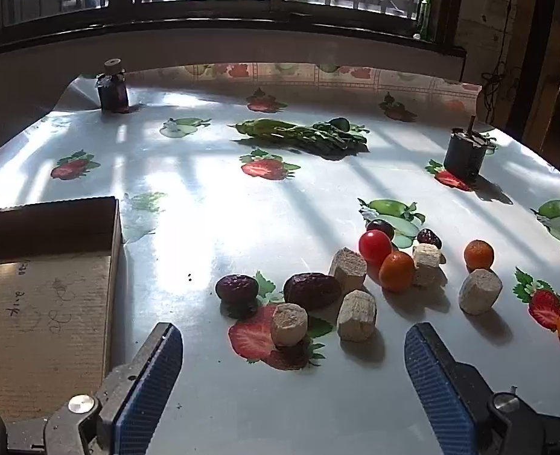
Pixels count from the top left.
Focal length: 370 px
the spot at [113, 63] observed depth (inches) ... 23.0
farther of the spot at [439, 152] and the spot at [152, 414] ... spot at [439, 152]
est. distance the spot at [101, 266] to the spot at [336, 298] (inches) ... 7.8
